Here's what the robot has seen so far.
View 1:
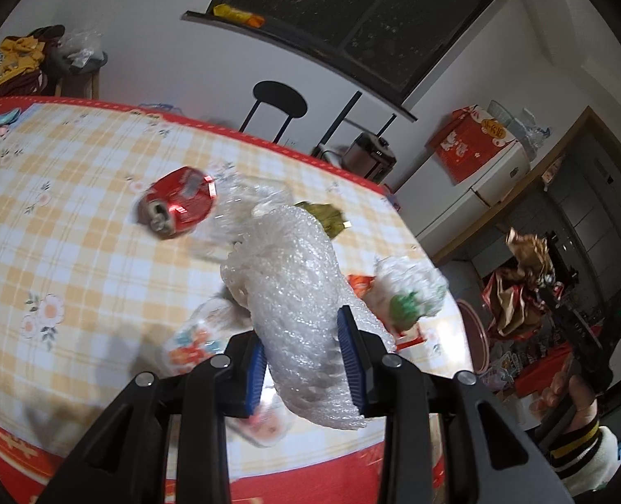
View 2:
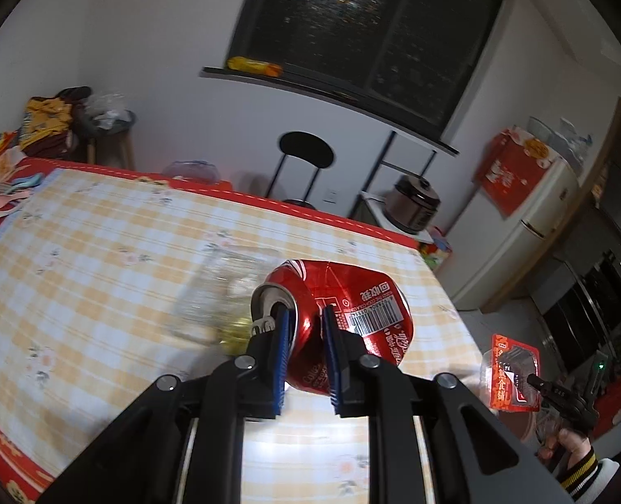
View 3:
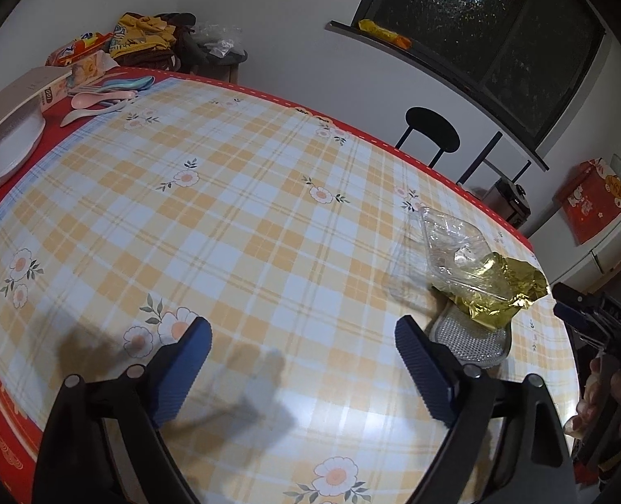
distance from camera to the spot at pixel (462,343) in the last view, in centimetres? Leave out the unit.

20.5

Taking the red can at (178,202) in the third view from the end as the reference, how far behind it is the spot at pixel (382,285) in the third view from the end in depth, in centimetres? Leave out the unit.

6.1

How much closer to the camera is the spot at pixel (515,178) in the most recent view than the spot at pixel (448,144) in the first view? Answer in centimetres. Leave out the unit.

34.9

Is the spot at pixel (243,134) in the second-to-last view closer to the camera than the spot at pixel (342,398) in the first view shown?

Nope

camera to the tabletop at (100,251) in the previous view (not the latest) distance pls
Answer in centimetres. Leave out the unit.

32.3

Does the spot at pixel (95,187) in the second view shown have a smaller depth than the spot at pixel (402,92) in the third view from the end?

Yep

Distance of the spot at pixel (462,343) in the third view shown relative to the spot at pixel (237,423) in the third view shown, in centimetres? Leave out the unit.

21.4

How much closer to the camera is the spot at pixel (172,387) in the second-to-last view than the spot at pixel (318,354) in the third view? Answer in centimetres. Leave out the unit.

14.4

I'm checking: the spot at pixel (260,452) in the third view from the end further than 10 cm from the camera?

Yep

